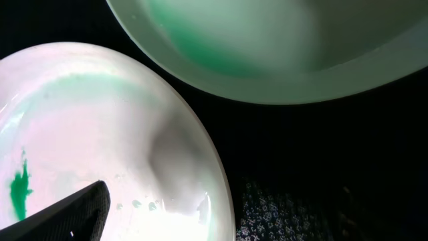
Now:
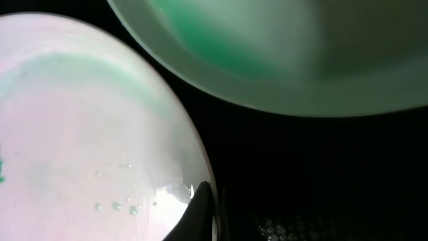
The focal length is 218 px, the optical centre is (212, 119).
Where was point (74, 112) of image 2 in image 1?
[85, 113]
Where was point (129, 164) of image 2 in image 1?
[135, 157]
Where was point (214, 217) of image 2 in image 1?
on the gripper
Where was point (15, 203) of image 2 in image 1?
[30, 197]
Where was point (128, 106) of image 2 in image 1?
[134, 106]
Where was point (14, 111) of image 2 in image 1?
[31, 114]
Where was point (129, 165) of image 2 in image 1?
[135, 159]
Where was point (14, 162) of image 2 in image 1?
[30, 160]
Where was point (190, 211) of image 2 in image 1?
on the gripper
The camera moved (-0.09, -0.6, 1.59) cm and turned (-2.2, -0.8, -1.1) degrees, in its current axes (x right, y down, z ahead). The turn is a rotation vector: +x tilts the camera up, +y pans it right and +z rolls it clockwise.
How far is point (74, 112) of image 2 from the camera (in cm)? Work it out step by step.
In image 1: (85, 113)
Lens distortion: small
Without the rotation = (85, 113) rotated by (2.2, 0.8, 1.1) degrees = (89, 102)
Parallax in x = 89 - 74 = 15 px
Pixels from centre = 89 - 212 = -123 px
Depth = (focal length * move right - pixels from centre * move ahead) / parallax = (218 * (-0.09) - (-123) * 1.59) / 15 = (-19.62 - (-195.57)) / 15 = 175.95 / 15 = 11.7 cm
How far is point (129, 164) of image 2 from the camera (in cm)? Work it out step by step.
In image 1: (135, 157)
Lens distortion: small
Without the rotation = (135, 157) rotated by (2.2, 0.8, 1.1) degrees = (138, 147)
Parallax in y = 147 - 164 = -17 px
Pixels from centre = 147 - 119 = 28 px
Depth = (focal length * move down - pixels from centre * move ahead) / parallax = (218 * (-0.6) - 28 * 1.59) / (-17) = (-130.8 - 44.52) / (-17) = -175.32 / (-17) = 10.3 cm
